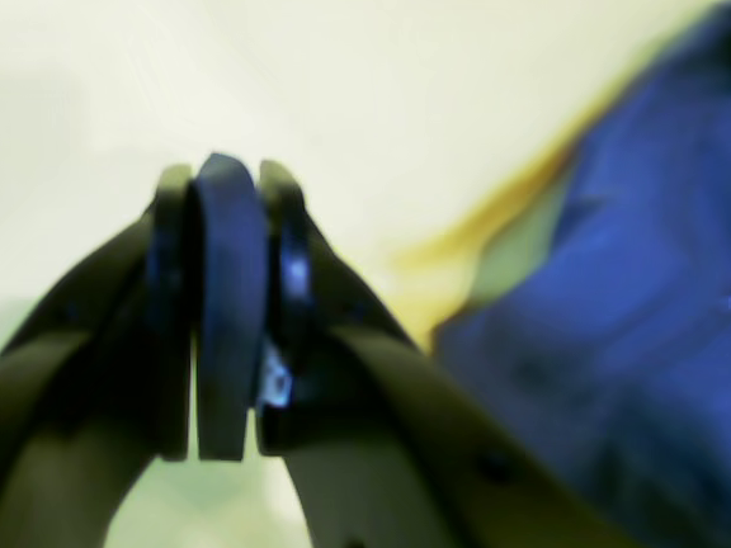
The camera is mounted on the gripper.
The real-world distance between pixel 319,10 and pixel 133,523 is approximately 15.2 cm.
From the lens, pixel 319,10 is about 20.2 cm away.
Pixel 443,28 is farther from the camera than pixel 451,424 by 13.7 cm.
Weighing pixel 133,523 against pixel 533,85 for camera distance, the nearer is pixel 133,523.
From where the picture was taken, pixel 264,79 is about 19.4 cm away.
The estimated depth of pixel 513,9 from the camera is 21.7 cm.
